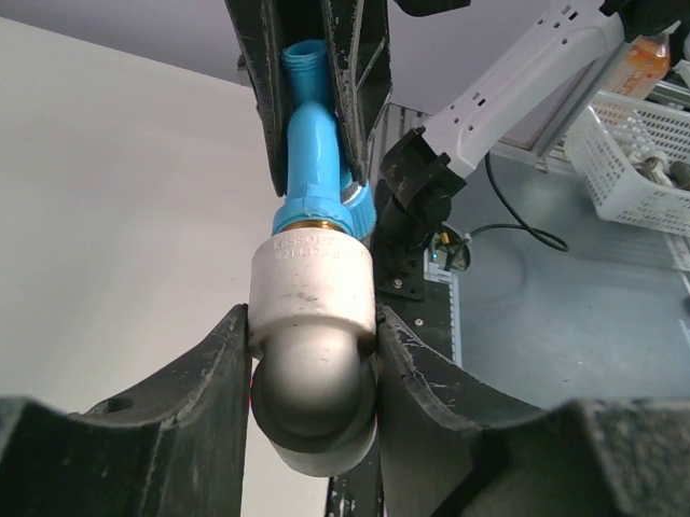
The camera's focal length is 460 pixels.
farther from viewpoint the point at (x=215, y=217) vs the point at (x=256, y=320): point at (x=215, y=217)
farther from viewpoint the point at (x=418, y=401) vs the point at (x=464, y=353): point at (x=464, y=353)
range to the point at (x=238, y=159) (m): 0.643
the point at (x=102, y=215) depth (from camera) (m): 0.526
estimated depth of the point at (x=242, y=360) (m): 0.111
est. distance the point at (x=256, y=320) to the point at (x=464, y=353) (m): 0.461
